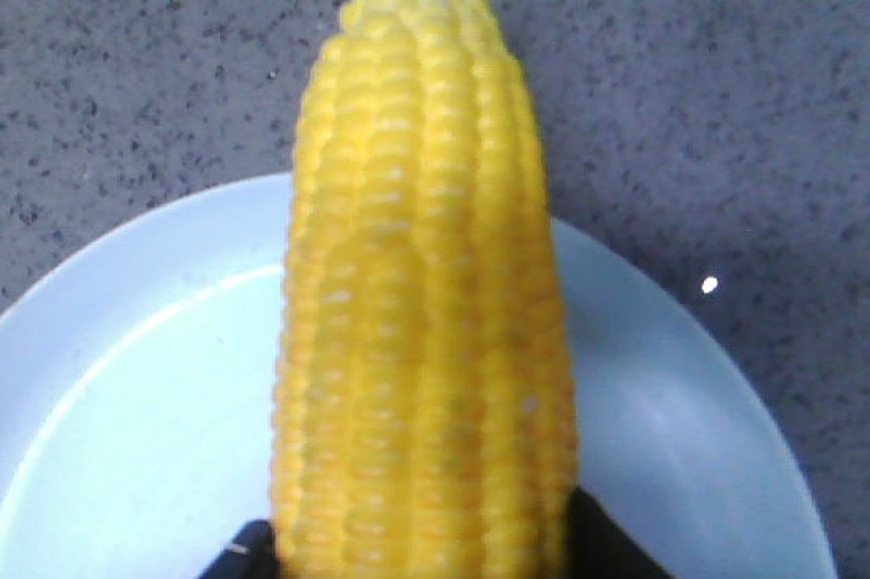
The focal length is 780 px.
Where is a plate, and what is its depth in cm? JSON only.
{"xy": [92, 450], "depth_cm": 17.3}
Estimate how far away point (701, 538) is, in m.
0.155
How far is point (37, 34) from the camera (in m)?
0.201
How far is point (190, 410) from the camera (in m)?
0.173
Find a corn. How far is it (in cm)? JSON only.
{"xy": [426, 420], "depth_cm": 9.8}
